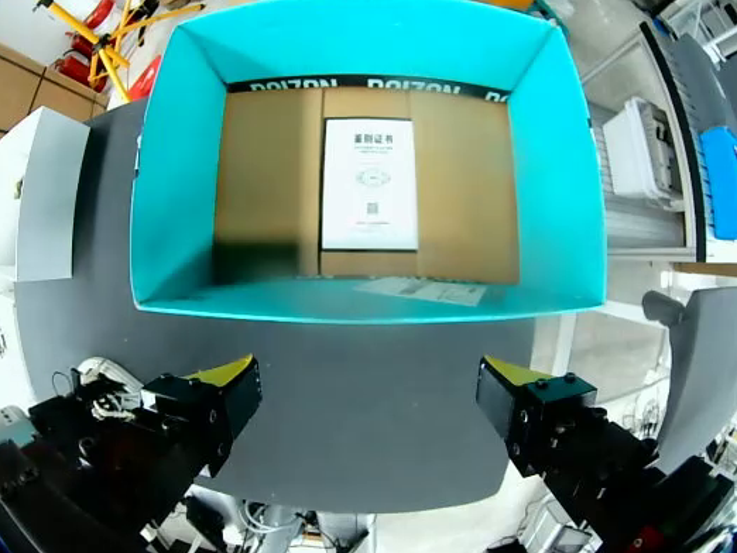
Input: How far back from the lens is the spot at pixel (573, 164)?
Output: 221 mm.
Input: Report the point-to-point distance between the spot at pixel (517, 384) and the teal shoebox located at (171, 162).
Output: 321 mm.
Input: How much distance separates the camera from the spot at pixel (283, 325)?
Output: 354 mm.
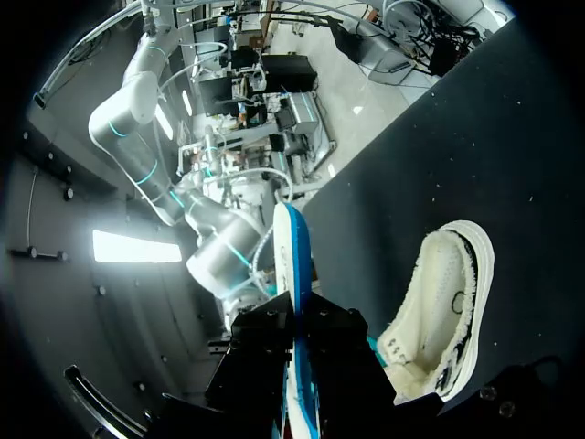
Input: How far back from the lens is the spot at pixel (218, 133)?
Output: 1672 mm.
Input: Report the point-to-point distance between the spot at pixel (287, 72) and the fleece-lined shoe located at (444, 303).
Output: 2165 mm.
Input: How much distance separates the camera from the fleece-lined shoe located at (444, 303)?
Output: 164 mm.
